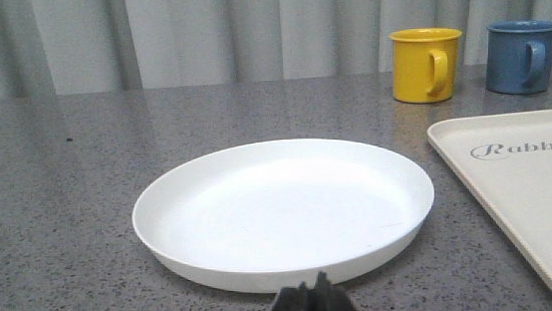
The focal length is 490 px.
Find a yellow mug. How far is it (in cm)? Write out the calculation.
Position in the image: (426, 51)
Edges: (394, 65), (455, 65)
Span in pixels = 455 - 394 = 61 px
Actual span ≈ 6.6 cm
Distance = focal length * actual span / span in pixels = 490 * 6.6 / 61 = 53.0 cm
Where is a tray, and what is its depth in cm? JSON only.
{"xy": [548, 172], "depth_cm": 34.9}
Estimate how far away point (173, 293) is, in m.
0.254
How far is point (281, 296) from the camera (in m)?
0.113
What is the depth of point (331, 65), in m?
0.703
